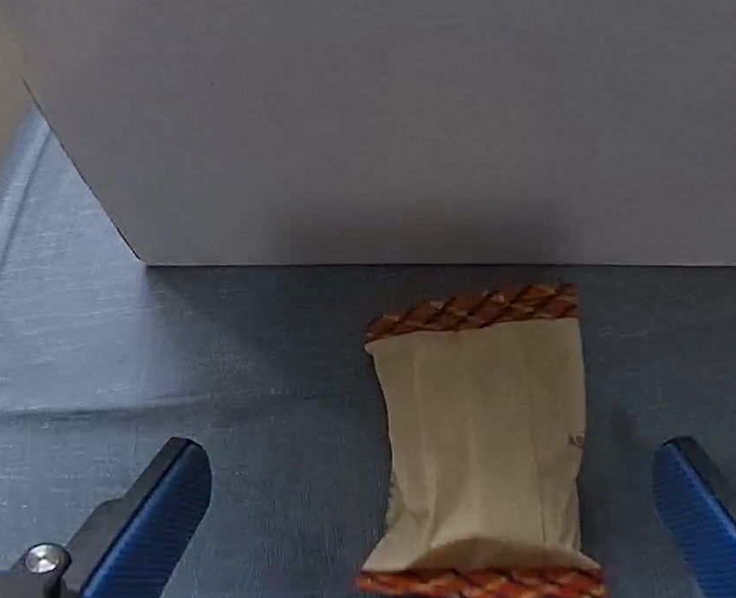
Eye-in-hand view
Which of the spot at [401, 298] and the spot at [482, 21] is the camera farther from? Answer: The spot at [401, 298], it's more distant.
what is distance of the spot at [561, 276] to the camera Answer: It's roughly 16.1 cm from the lens.
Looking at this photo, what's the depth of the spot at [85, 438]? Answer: Roughly 15.1 cm from the viewpoint.
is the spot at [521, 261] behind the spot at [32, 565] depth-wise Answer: yes
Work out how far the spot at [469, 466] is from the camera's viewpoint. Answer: It's 11.9 cm away.
